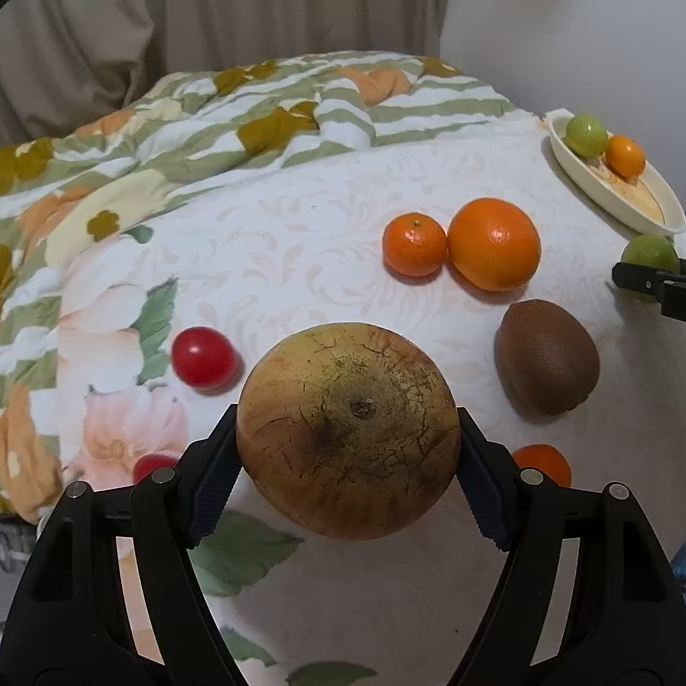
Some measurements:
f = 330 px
1. Suppose the mandarin located at (413,245) leans over sideways onto the kiwi. Which side of the mandarin located at (413,245) should be propped, right or left, camera's view?
right
2. If the arm picks up the cherry tomato located at (202,356) and sets it down on the mandarin located at (413,245), is its sideways motion in the image leftward?
no
3. If pixels are streamed from the bottom row upward, does the kiwi arrive after the mandarin located at (413,245)?
no
4. Which half of the photo should I crop off to remove the kiwi, left or right?
right
